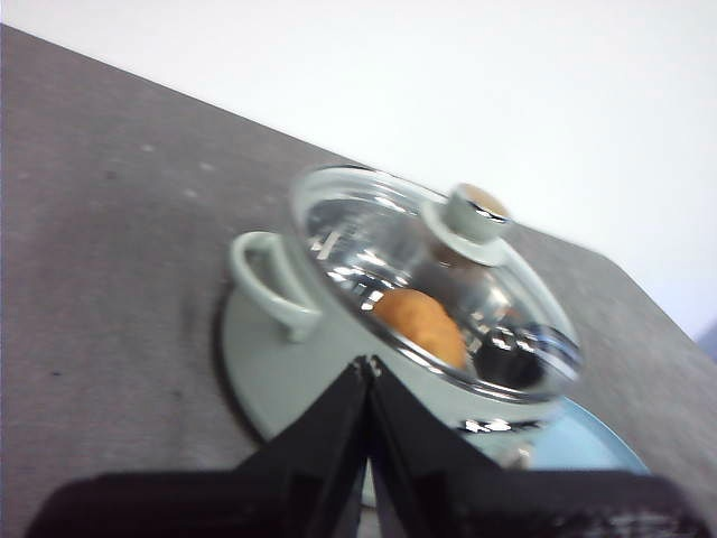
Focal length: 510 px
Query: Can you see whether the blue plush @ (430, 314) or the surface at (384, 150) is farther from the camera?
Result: Not visible.
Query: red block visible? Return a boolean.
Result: False
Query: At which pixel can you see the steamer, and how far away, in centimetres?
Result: (290, 370), 29.6cm
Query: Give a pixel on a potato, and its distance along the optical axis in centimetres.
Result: (421, 326), 35.2cm
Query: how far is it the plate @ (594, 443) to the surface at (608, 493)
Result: 53.7cm.
